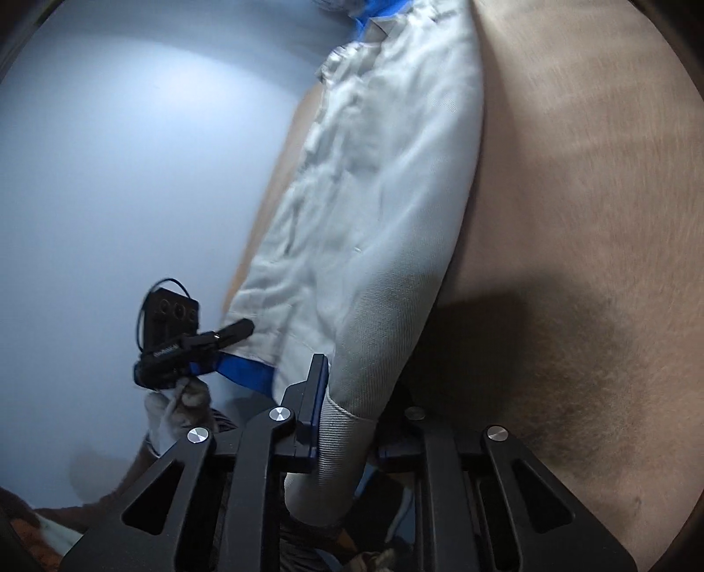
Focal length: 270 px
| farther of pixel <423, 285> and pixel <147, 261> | Pixel <147, 261> |
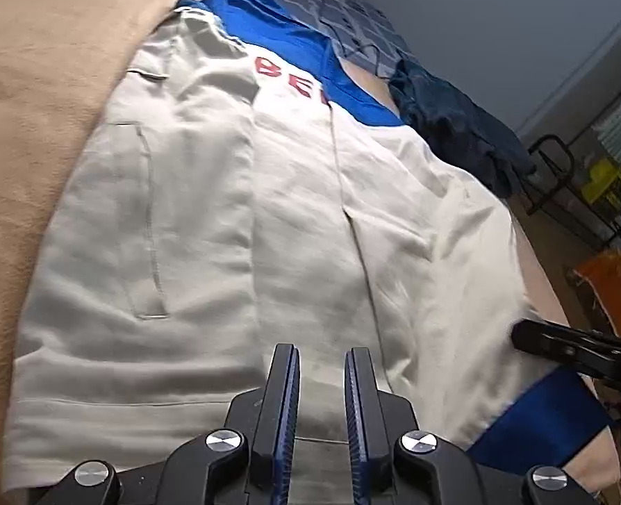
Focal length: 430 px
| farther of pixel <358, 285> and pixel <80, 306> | Pixel <358, 285> |
